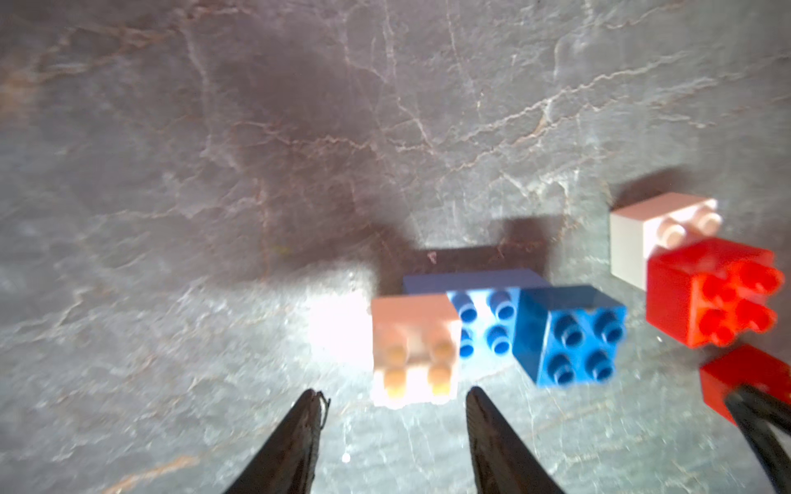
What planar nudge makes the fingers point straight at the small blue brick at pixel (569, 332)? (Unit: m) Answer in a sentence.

Correction is 0.064 metres right and 0.016 metres up.

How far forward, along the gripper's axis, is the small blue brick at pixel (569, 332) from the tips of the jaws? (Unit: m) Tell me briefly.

About 0.015 metres.

